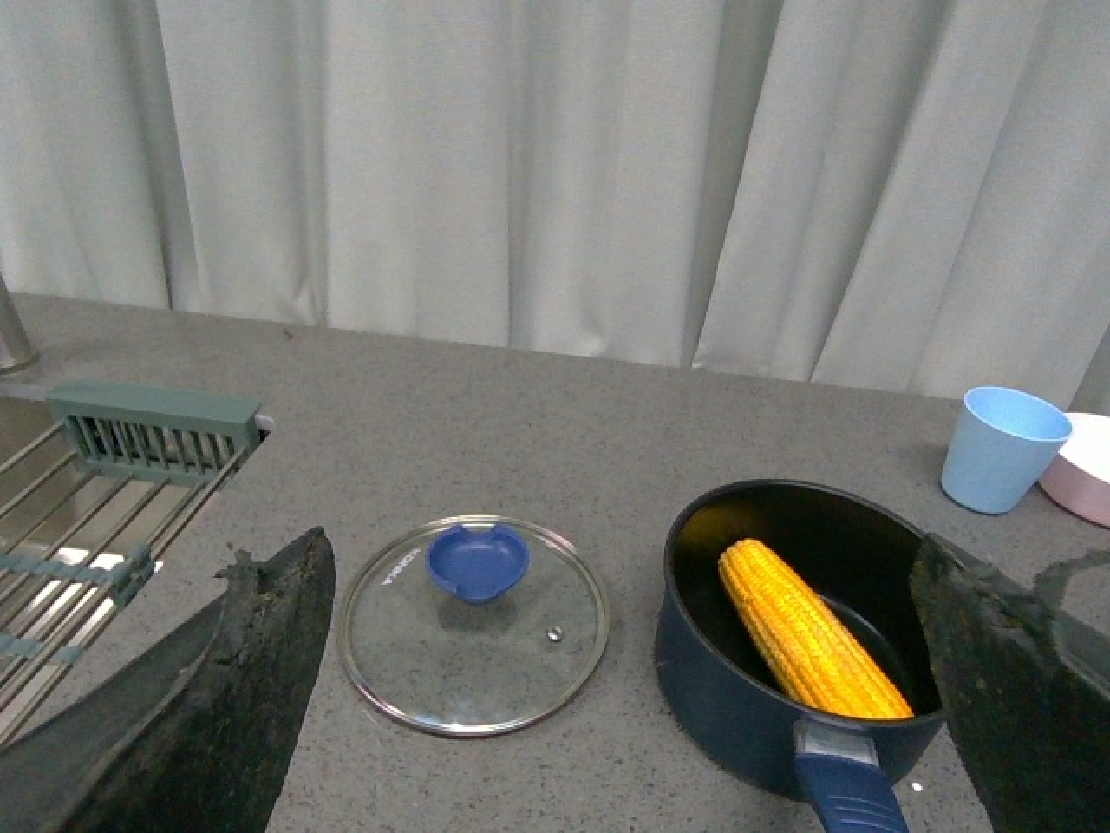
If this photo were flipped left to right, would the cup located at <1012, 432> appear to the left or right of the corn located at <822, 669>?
left
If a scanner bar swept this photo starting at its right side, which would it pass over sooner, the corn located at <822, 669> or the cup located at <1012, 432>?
the cup
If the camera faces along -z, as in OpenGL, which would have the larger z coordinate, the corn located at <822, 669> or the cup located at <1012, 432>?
the corn
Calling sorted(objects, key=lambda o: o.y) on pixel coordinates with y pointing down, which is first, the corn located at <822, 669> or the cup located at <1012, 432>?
the cup
